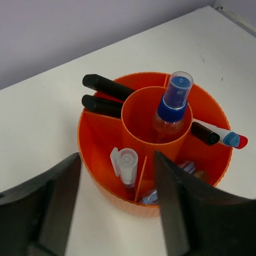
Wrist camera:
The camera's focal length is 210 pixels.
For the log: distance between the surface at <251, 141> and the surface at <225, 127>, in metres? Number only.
0.127
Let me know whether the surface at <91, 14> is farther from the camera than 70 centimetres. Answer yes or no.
No
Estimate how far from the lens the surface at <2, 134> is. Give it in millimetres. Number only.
308
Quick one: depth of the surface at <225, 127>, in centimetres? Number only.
20.5
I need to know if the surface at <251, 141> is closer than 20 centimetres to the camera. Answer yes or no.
No
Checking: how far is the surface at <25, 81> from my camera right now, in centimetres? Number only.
36.4
